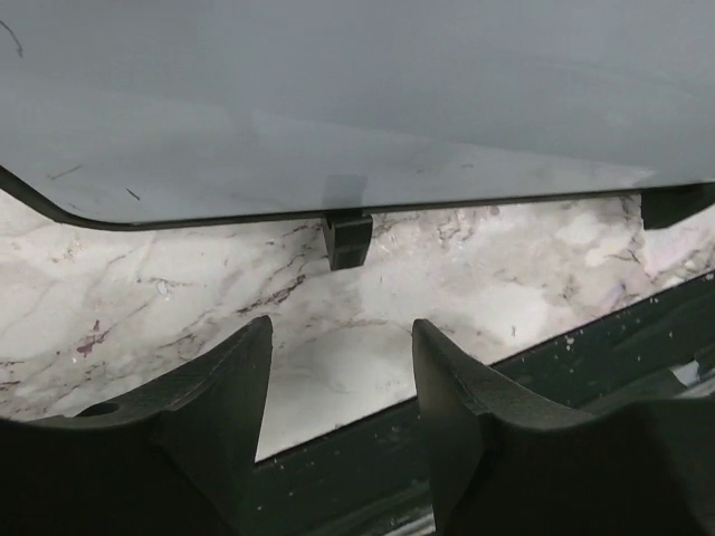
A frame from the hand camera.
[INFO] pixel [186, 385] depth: 3.4 in
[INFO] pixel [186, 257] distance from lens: 6.5 in
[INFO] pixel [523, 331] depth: 8.2 in
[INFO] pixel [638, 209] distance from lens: 8.3 in
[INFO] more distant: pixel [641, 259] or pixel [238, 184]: Pixel [641, 259]
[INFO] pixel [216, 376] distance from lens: 3.7 in
